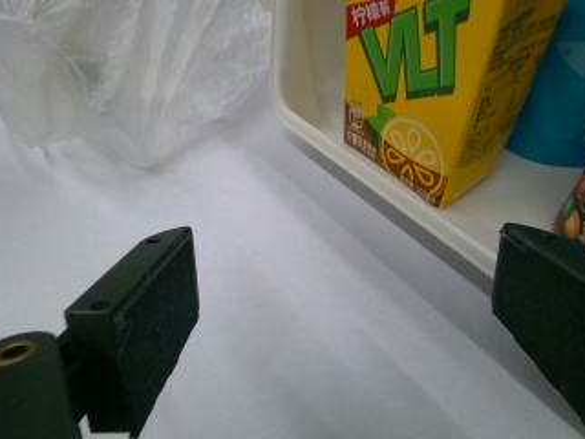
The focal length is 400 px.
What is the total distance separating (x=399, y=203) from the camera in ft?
0.574

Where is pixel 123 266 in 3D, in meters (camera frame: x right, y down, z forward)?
(-0.033, 0.009, 0.079)

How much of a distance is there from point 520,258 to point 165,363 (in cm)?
7.8

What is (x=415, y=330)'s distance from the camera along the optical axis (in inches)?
5.51

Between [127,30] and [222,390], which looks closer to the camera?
[222,390]

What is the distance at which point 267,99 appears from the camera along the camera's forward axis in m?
0.235

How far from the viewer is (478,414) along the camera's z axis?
4.76 inches

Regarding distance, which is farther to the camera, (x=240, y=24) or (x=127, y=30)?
(x=240, y=24)

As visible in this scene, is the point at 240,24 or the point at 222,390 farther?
the point at 240,24

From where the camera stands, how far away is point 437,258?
15.7 centimetres

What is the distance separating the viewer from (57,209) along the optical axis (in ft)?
0.635

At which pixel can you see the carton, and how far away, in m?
[434,90], 0.139 m

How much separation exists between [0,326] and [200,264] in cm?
7.7

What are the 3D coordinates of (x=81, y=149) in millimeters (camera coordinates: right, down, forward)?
(-115, -38, 222)

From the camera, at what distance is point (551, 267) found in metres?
0.076

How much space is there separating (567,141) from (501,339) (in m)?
0.095

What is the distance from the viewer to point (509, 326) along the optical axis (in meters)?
0.089
